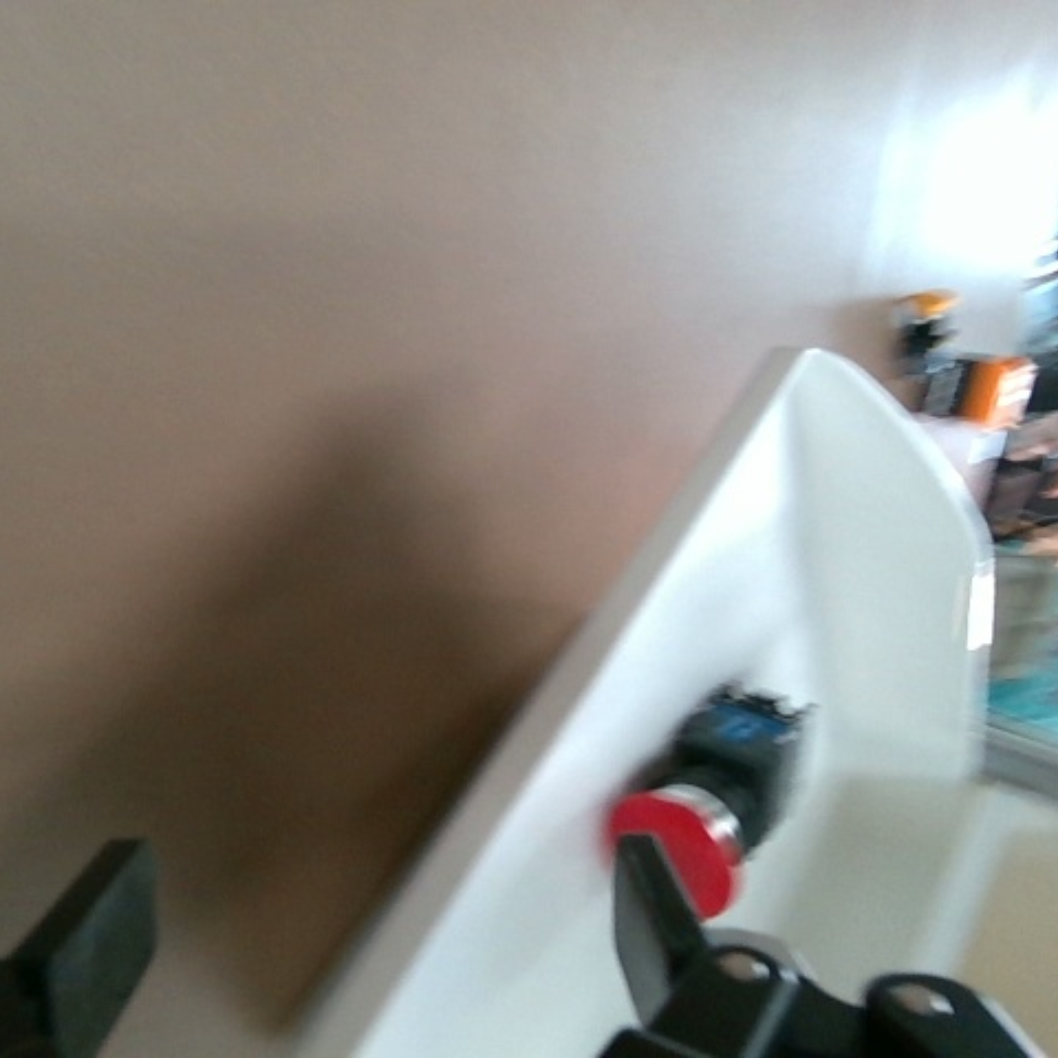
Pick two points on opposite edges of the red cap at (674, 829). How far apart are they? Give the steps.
Real size ≈ 3.6 cm
Endpoints: (634, 794), (739, 885)
Size in pixels = √((739 − 634)² + (885 − 794)²) = 139 px
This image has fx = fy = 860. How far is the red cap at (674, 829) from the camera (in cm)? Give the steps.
Distance from the camera = focal length × real size / size in pixels = 860 × 3.6 / 139 = 22.3 cm
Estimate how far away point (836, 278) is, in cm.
66.4
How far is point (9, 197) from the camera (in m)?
0.22
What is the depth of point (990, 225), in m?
0.98
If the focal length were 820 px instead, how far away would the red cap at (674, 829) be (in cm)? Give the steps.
Distance from the camera = focal length × real size / size in pixels = 820 × 3.6 / 139 = 21.2 cm
